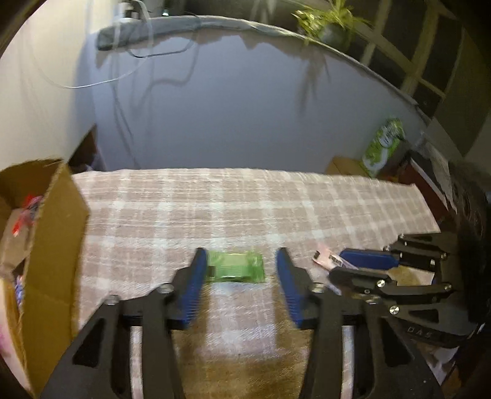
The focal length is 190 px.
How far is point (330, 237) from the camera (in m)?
0.181
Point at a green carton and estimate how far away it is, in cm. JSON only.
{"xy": [383, 147], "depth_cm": 63.8}
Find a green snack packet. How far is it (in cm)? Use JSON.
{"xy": [236, 266], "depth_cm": 14.3}
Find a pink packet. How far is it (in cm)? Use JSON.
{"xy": [325, 259], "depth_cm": 16.2}
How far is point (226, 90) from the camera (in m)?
0.493
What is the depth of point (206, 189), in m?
0.190
